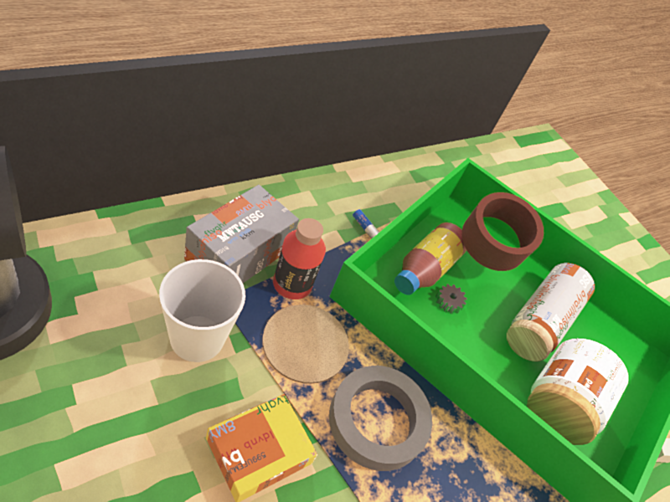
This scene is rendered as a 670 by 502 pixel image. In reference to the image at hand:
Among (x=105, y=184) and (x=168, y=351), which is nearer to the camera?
(x=168, y=351)

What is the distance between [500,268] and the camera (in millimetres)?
805

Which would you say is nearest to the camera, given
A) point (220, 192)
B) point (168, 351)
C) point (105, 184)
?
point (168, 351)

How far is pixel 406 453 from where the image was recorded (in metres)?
0.647

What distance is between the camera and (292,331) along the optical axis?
2.390ft

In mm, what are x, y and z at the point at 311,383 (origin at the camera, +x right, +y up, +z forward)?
(-26, -153, 697)

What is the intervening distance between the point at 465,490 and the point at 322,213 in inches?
16.08

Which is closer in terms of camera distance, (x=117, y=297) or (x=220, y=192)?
(x=117, y=297)

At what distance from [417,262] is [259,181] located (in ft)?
0.861

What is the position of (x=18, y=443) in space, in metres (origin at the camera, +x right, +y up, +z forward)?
(-0.306, -0.187, 0.587)

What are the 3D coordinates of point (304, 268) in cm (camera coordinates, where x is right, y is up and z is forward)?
(-3.6, -2.0, 71.0)

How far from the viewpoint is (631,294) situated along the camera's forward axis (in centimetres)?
83.6

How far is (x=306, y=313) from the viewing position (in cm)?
74.9

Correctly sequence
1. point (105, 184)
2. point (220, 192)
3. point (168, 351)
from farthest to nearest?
point (105, 184), point (220, 192), point (168, 351)

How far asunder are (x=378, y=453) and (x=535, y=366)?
267 millimetres

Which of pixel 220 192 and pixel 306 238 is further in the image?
pixel 220 192

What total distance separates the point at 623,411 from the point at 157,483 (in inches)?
22.56

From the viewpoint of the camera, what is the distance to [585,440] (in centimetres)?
68.4

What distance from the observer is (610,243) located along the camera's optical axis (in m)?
0.977

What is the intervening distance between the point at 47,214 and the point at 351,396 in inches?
21.39

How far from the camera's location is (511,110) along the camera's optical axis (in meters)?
2.293

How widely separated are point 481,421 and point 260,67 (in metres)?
0.561

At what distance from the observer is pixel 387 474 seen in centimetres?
65.3
